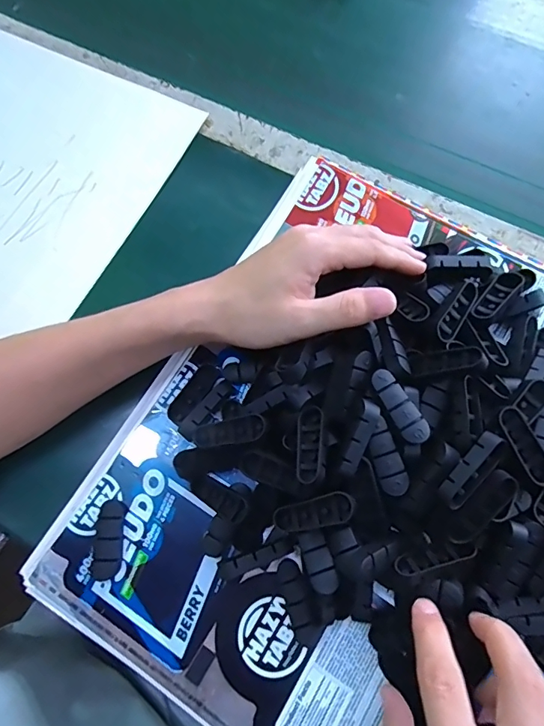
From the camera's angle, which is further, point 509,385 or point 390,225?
point 390,225

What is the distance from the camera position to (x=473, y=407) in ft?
0.903

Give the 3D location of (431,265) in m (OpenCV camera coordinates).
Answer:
(0.111, -0.068, 0.313)

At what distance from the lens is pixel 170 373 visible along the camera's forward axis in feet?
1.086

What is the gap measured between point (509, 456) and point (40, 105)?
0.476 m

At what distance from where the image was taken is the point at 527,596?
0.263 m

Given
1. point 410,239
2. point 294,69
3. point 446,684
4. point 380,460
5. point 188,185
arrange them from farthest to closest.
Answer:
point 294,69 → point 188,185 → point 410,239 → point 380,460 → point 446,684

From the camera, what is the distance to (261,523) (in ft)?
0.920

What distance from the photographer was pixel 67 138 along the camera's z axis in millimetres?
398

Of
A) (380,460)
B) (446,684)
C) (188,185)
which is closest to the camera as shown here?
(446,684)

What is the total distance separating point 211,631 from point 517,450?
214mm

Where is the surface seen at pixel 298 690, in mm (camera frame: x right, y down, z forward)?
(16, 195, 267)

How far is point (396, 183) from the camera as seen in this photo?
0.380 meters

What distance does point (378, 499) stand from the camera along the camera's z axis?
261 mm

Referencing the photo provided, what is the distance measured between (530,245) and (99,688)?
48.9 cm

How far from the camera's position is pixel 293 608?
0.899 feet

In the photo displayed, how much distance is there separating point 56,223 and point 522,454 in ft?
1.281

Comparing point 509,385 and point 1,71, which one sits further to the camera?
point 1,71

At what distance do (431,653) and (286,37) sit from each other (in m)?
0.923

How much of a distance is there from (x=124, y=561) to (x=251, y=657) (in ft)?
0.326

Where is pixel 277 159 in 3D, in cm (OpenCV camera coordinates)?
(0.5, -17.8, 39.1)

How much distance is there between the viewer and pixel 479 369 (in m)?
0.263
